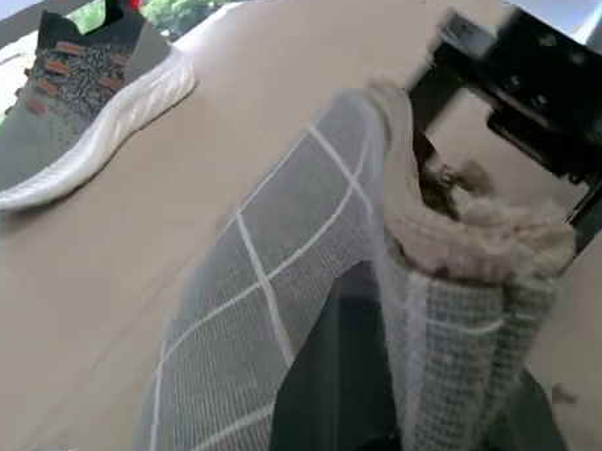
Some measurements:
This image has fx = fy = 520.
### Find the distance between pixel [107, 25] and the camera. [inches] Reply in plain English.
Pixel [107, 25] sits about 16.8 inches away.

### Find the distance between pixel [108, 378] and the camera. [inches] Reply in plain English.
Pixel [108, 378] sits about 8.3 inches away.

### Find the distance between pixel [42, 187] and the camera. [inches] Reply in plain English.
Pixel [42, 187] sits about 14.7 inches away.

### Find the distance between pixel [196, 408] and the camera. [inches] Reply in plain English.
Pixel [196, 408] sits about 3.9 inches away.

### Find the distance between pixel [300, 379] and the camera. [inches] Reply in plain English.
Pixel [300, 379] sits about 2.6 inches away.

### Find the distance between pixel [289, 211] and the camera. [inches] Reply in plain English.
Pixel [289, 211] sits about 5.1 inches away.

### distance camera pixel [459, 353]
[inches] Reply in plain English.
Estimated at 2.2 inches.

